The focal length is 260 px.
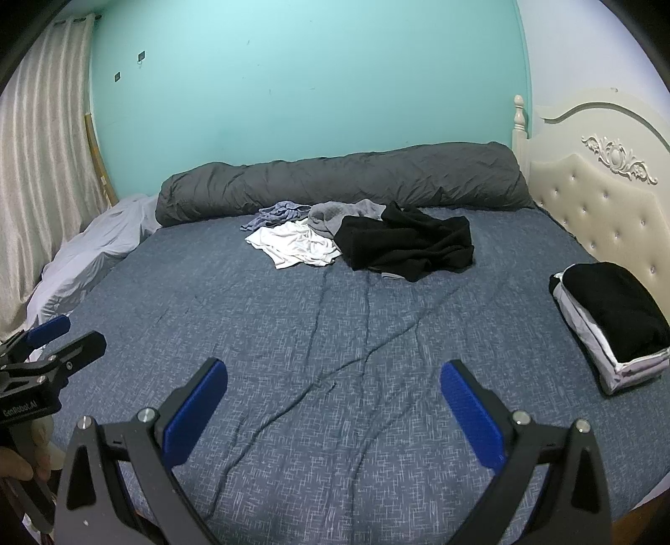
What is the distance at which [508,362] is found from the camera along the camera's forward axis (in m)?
0.419

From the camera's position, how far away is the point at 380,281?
0.674 m

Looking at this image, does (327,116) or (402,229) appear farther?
(327,116)

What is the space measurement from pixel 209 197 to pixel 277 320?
82.5 centimetres

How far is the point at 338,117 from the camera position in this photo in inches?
42.95

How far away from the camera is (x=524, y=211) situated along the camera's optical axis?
900 millimetres

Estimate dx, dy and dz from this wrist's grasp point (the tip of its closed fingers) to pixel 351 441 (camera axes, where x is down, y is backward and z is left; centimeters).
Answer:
(20.7, -22.6, -2.3)

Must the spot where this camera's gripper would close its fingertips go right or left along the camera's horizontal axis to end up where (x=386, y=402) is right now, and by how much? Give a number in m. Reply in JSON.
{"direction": "right", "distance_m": 0.086}

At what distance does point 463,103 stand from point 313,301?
1.241 m

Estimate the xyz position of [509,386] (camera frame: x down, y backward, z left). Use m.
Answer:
(0.187, -0.376, -0.326)

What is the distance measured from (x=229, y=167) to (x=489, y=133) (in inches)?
55.81

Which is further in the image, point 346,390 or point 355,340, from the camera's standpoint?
point 355,340

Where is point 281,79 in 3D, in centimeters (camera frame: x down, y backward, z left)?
(-105.1, -97.0, 28.0)

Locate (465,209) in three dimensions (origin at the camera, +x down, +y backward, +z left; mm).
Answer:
(-334, -977, -557)

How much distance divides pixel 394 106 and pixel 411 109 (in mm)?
88

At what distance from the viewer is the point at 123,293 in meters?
0.707

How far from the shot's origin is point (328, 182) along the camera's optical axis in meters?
1.025

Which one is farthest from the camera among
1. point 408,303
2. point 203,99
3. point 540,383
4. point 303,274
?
point 203,99

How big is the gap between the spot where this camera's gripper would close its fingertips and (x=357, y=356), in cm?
37.4

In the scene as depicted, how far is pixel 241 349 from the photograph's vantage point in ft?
1.702

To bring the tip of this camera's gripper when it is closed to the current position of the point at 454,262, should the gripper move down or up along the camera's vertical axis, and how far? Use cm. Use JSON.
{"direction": "up", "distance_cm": 10.5}

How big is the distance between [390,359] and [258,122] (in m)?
1.306

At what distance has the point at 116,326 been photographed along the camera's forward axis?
573mm

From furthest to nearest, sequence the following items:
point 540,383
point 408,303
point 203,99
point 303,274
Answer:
1. point 203,99
2. point 303,274
3. point 408,303
4. point 540,383

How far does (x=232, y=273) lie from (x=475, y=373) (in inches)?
28.00

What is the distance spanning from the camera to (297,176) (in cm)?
104.7
